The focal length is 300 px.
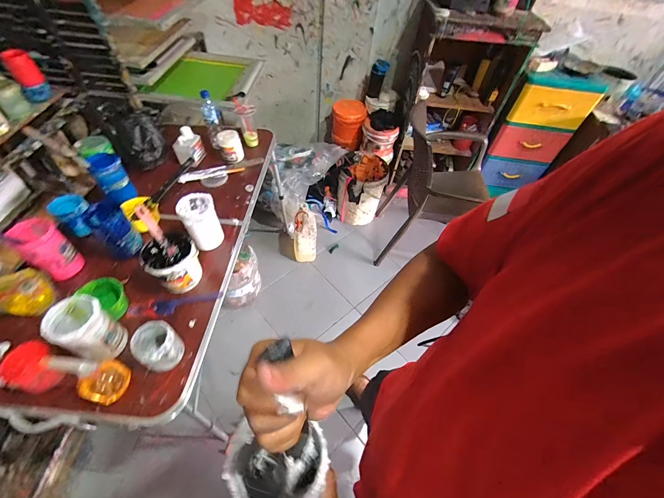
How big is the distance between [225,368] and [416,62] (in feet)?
6.002

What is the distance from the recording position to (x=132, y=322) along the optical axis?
2.465 ft

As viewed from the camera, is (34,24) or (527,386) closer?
(527,386)

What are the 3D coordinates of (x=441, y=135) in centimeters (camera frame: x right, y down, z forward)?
(58.9, -61.4, 159.3)

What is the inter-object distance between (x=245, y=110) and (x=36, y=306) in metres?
0.910

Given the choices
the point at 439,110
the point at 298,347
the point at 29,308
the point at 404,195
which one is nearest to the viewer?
the point at 298,347

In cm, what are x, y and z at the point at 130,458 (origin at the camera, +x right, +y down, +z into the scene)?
(-76.4, 79.3, 111.6)

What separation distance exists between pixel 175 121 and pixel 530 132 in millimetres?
2092

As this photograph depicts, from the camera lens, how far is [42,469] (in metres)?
1.027

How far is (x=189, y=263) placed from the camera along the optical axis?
777 mm

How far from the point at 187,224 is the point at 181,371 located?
39.2 cm

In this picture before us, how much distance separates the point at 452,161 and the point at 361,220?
0.744 metres

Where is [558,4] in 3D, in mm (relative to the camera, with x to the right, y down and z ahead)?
(1025, -1108, 1338)

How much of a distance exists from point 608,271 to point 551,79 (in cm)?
170.3

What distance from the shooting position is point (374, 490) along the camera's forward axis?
1.174 ft

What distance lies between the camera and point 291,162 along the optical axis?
5.552 ft

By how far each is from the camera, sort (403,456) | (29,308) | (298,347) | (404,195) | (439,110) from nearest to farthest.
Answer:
(298,347) < (403,456) < (29,308) < (439,110) < (404,195)

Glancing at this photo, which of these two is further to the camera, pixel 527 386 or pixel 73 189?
pixel 73 189

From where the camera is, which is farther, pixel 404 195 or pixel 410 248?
pixel 404 195

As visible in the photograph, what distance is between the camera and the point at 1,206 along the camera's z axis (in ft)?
5.139

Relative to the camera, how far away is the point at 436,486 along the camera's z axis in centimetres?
25.0

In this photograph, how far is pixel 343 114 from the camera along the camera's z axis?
1.858 meters

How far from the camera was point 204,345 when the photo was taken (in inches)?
31.01
